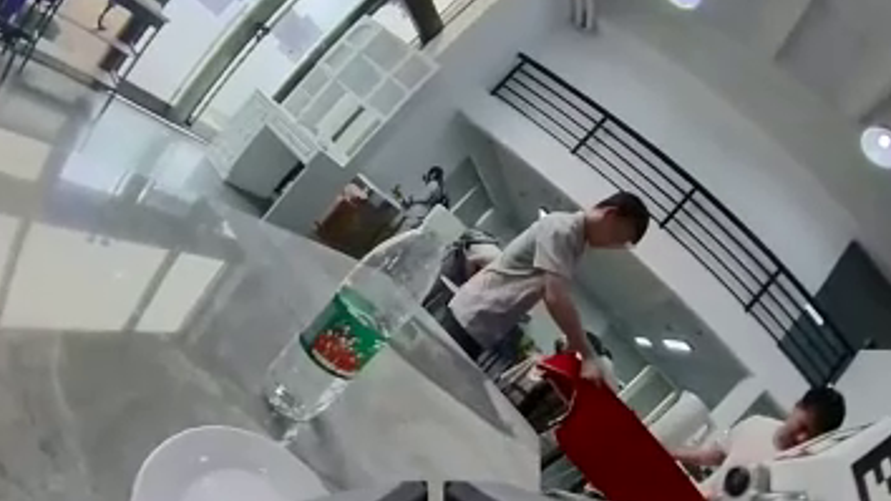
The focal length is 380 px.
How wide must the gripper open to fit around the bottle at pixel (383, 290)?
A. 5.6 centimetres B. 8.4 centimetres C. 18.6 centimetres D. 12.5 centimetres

A.

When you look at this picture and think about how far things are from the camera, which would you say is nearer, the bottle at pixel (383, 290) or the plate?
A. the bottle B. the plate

B.

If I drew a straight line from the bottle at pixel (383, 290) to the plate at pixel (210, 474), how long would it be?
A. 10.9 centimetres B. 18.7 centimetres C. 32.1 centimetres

B.

